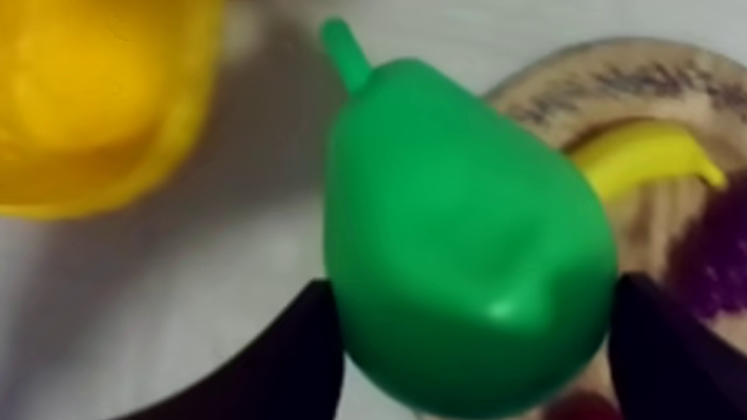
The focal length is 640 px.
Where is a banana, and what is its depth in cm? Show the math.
Pixel: (645, 152)
Opposite edges: (641, 120), (649, 182)
Apparent span = √((649 − 641)² + (182 − 120)²) = 63 px
True span ≈ 3.7 cm
Depth = focal length × true span / apparent span = 640 × 3.7 / 63 = 37.6 cm
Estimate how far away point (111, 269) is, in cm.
34.4
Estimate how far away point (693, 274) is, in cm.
37.1
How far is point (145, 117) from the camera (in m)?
0.34
